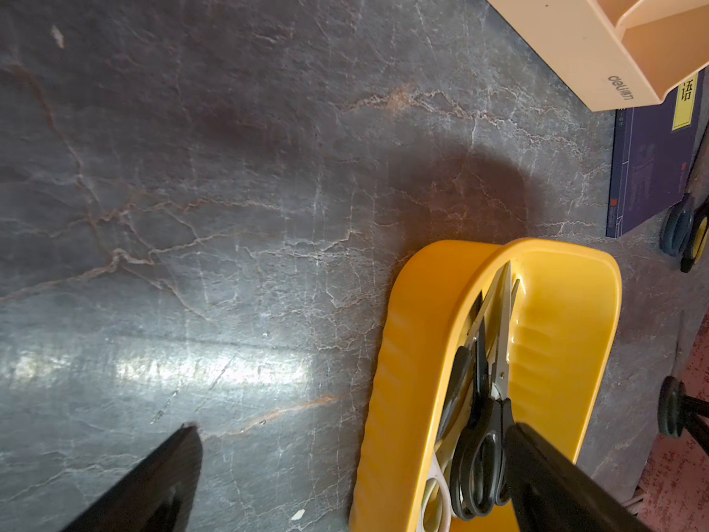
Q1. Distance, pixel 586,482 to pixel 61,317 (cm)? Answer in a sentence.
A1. That's roughly 17.6 cm.

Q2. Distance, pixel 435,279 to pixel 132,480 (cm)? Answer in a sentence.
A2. That's roughly 13.5 cm.

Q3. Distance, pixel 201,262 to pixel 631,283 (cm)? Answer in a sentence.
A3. That's roughly 46.4 cm.

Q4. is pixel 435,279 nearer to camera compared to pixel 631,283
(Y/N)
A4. Y

